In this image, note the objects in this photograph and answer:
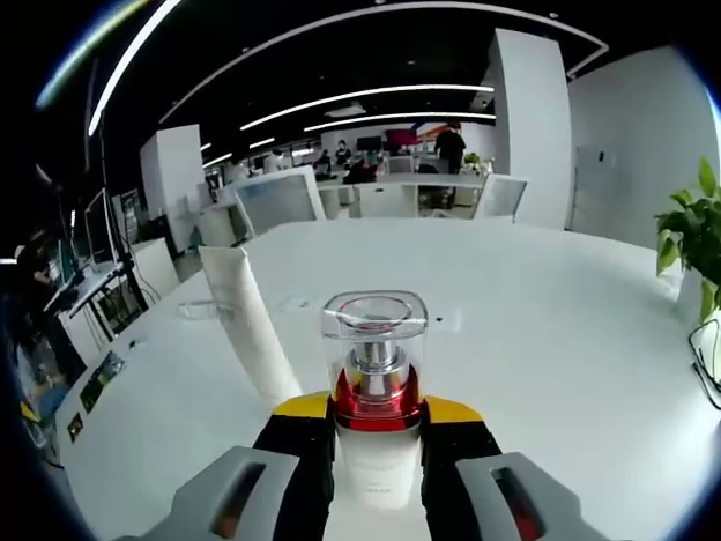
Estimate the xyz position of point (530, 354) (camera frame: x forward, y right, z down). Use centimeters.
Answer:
(24.1, 21.4, 10.4)

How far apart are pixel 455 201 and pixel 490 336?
170.95 inches

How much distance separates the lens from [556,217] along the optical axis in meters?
1.95

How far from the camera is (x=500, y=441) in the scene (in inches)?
6.15

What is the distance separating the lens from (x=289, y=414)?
0.263 feet

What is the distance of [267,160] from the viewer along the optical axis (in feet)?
14.79

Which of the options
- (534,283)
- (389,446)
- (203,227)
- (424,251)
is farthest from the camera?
(203,227)

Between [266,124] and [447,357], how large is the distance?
20.915 ft

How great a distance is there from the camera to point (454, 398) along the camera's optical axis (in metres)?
0.21

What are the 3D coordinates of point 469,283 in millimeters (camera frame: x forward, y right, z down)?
(414, 198, 23)

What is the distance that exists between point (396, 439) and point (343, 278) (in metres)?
0.42

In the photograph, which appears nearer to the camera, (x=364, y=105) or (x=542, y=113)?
(x=542, y=113)

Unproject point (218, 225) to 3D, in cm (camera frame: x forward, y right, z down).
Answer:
(323.5, -215.5, -69.8)

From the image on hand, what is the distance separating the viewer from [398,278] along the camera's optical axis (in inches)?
18.37

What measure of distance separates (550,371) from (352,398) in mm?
272

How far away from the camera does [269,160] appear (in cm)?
449.7

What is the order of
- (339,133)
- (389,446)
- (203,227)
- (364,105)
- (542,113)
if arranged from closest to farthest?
1. (389,446)
2. (542,113)
3. (203,227)
4. (364,105)
5. (339,133)

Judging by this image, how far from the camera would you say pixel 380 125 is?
16.714 feet

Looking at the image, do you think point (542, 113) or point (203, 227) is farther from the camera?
point (203, 227)

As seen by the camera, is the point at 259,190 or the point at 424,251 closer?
the point at 424,251

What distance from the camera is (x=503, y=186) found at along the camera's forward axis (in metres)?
1.22

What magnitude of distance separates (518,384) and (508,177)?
1389 mm

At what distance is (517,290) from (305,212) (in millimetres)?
975
